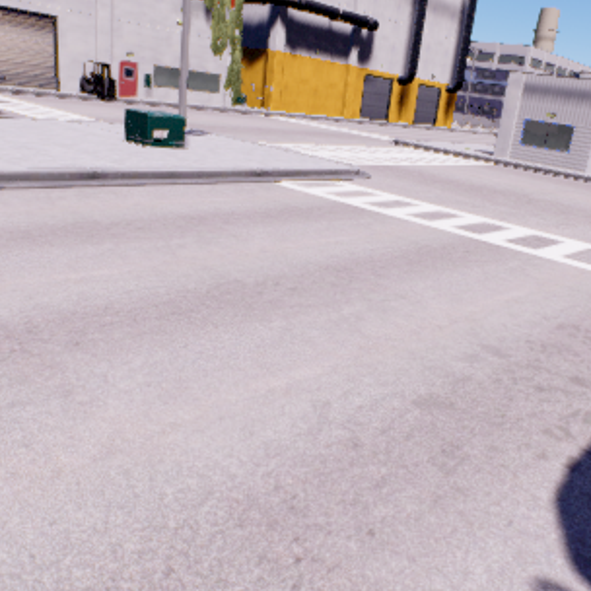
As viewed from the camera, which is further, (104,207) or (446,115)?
(446,115)

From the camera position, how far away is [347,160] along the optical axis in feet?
86.4

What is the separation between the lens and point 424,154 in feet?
113

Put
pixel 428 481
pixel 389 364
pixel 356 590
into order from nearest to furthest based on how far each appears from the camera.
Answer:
pixel 356 590 < pixel 428 481 < pixel 389 364

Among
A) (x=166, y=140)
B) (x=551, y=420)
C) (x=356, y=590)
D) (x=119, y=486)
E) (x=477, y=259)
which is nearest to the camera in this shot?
(x=356, y=590)

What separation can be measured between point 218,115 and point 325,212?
1238 inches

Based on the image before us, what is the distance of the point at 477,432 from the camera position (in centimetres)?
545

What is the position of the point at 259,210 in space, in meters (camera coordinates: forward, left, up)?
(13.93, 0.72, 1.87)

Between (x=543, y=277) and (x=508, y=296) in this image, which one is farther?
(x=543, y=277)

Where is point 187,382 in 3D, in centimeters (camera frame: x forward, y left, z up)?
(593, 96, -80)

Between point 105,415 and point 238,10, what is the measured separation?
164ft

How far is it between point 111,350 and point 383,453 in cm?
299

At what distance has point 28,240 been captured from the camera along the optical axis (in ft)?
32.4

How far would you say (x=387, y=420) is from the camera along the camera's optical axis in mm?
5528

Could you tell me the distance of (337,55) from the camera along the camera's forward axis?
59.7m

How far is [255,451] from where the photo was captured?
4.91 meters

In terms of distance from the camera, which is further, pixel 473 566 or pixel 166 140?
pixel 166 140

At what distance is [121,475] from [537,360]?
194 inches

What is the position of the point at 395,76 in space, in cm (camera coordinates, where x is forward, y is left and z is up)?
(6677, -1114, 2376)

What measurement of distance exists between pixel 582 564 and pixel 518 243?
1069 centimetres

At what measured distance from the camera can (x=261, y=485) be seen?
178 inches

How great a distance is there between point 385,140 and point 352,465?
3861 cm

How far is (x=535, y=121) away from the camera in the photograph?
115 ft
